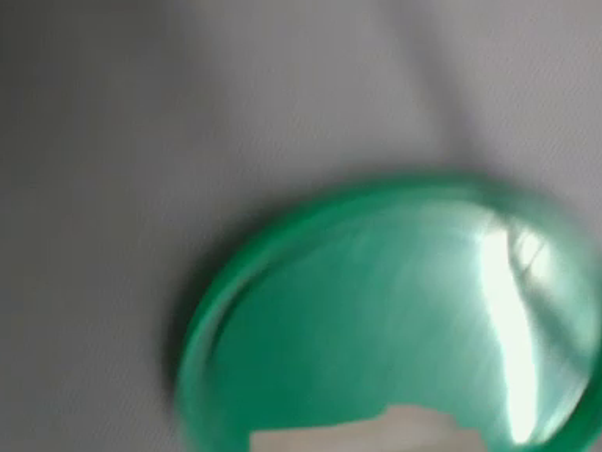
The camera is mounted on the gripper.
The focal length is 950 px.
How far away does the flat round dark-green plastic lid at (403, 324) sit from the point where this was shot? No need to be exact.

7 inches.

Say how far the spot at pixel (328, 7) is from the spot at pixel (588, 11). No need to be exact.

2 inches.

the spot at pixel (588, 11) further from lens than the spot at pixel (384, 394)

No.

